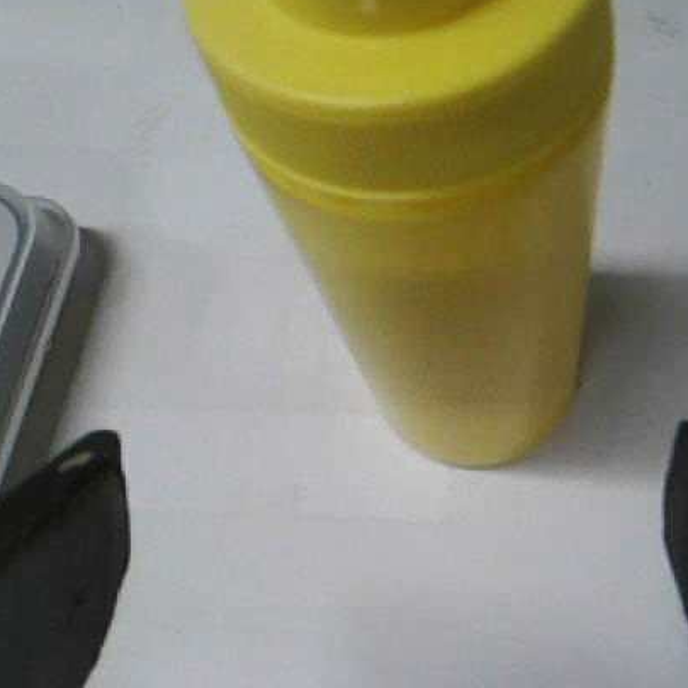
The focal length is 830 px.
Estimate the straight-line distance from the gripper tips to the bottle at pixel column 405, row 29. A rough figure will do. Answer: approximately 0.06 m
